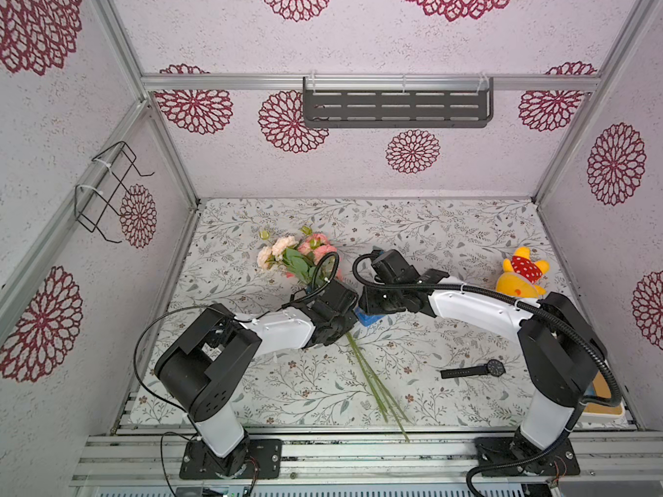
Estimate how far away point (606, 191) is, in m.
0.971
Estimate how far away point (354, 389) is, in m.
0.847
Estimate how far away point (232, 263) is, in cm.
107.4
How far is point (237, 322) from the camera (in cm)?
51.8
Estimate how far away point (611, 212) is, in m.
0.957
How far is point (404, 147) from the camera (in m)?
1.140
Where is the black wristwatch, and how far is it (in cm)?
(495, 367), 87.3 cm
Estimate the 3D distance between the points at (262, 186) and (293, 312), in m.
0.685
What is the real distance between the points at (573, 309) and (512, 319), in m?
0.083
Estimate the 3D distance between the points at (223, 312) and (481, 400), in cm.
63.4
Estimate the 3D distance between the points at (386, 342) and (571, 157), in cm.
79.6
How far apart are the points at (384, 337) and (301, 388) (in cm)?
23.9
